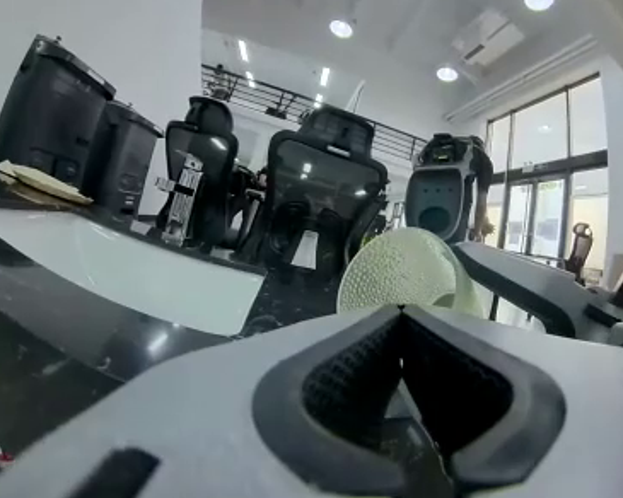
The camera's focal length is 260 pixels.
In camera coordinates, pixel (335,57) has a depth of 191.4 in.
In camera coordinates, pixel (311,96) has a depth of 232.4 in.
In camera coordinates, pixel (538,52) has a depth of 100.3 in.
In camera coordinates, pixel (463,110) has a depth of 183.7 in.
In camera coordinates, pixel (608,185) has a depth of 82.3 in.
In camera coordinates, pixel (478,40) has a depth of 124.2 in.
